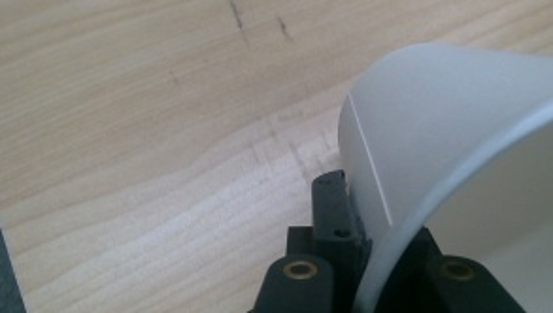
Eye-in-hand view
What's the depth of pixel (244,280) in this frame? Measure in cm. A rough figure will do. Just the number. 19
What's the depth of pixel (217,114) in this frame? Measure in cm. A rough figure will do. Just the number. 22
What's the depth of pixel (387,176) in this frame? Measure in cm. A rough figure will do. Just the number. 8
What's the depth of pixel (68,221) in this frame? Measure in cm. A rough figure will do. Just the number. 21
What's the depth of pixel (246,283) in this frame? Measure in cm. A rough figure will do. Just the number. 19
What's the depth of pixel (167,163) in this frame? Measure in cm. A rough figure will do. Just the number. 21
